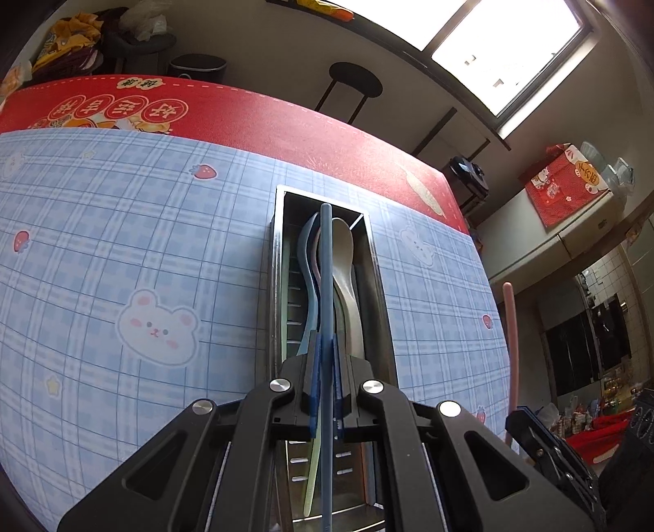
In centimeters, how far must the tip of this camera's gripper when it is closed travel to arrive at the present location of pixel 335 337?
1.7

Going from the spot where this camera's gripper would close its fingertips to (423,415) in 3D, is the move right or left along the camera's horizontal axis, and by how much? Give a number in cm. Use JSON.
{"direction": "right", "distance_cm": 3.4}

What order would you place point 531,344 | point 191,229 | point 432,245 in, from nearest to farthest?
point 191,229
point 432,245
point 531,344

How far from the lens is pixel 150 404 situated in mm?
122

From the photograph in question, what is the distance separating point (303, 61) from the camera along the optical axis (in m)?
0.80

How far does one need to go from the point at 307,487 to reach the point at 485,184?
4.440 feet

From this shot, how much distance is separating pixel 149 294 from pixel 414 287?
0.28 m

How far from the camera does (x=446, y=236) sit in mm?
396

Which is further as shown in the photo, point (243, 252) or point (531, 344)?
point (531, 344)

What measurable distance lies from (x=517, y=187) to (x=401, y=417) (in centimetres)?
208.3

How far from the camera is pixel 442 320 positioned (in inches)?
11.38

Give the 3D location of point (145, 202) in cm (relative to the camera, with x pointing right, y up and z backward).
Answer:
(-16.8, 6.5, -18.6)

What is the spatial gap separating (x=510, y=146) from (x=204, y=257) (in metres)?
1.79

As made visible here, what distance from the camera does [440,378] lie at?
24.3cm

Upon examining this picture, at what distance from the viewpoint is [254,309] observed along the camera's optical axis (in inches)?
7.59

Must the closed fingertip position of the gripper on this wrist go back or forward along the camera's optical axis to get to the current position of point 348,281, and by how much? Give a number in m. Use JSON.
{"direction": "forward", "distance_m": 0.089}

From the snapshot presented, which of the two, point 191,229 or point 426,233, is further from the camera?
point 426,233

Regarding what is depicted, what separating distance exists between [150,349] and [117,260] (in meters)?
0.08

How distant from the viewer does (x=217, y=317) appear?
0.18 metres

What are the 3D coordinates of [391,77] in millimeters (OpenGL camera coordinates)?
(305, 895, -875)

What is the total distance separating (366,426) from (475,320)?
1.111ft

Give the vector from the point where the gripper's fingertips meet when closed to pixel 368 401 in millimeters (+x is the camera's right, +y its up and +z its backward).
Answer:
(15, -8, 56)

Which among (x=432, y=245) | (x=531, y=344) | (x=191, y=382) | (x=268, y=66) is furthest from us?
(x=531, y=344)

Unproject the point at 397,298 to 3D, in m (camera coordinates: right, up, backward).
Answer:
(0.080, -0.030, -0.270)

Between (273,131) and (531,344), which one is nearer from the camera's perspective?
(273,131)

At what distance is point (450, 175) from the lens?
1.05m

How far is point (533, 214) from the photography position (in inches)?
46.51
